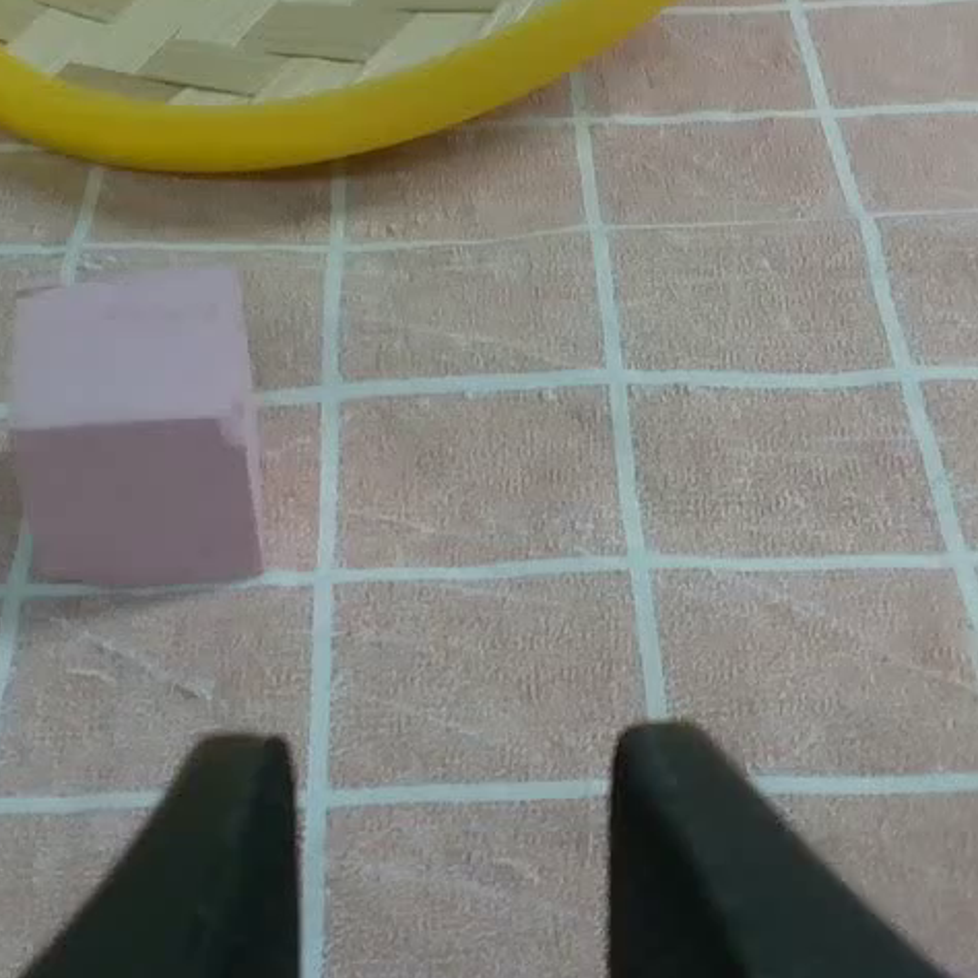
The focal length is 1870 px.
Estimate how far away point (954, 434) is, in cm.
29.8
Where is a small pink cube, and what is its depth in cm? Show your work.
Pixel: (133, 386)
Edge pixels: (125, 280), (143, 585)
Apparent span = √((143 - 125)² + (585 - 280)²) = 306 px
Real span ≈ 4.6 cm
Depth = focal length × real span / apparent span = 1870 × 4.6 / 306 = 28.1 cm
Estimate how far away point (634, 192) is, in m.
0.350
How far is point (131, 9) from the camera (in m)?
0.397
